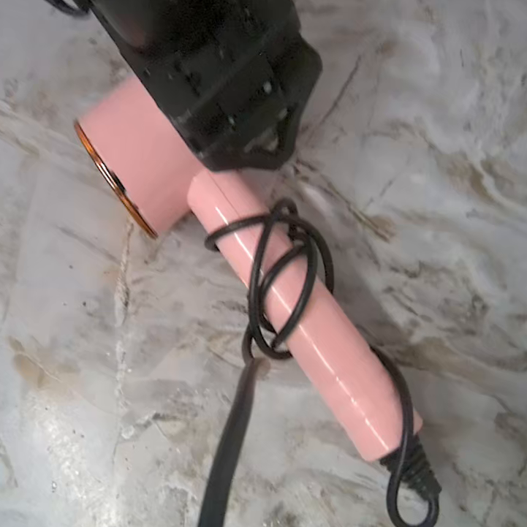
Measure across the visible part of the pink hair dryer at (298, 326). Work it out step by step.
Physical size ≈ 25.2 cm
Endpoints: (104, 99), (439, 491)
Apparent size = √((439 − 104)² + (491 − 99)²) = 516 px
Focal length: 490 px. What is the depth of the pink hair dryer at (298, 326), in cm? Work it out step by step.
Distance from the camera = focal length × physical size ÷ apparent size = 490 × 25.2 ÷ 516 = 23.9 cm
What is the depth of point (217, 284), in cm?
31.4
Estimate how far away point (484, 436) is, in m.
0.262
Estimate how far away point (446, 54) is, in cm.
31.9
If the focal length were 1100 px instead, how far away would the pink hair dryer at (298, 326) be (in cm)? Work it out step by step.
Distance from the camera = focal length × physical size ÷ apparent size = 1100 × 25.2 ÷ 516 = 53.7 cm
